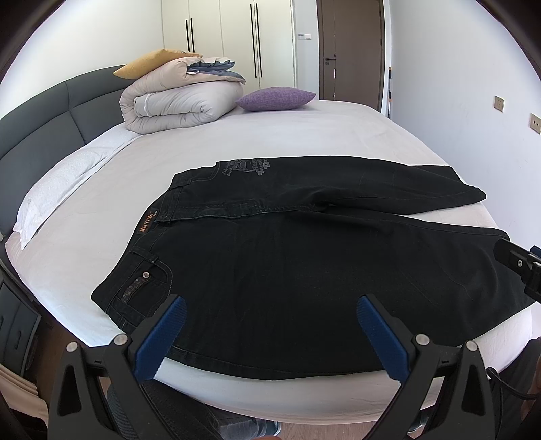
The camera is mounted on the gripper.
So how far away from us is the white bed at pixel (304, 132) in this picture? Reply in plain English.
From the look of it, the white bed at pixel (304, 132) is 652 millimeters from the camera.
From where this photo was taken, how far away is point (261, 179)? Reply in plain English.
From the viewpoint of this photo, point (261, 179) is 409 millimeters away.
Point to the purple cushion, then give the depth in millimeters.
(276, 98), 971 millimeters
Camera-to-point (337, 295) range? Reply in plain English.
The distance from the camera to point (337, 295) is 220 millimeters.
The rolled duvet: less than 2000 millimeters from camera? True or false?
true
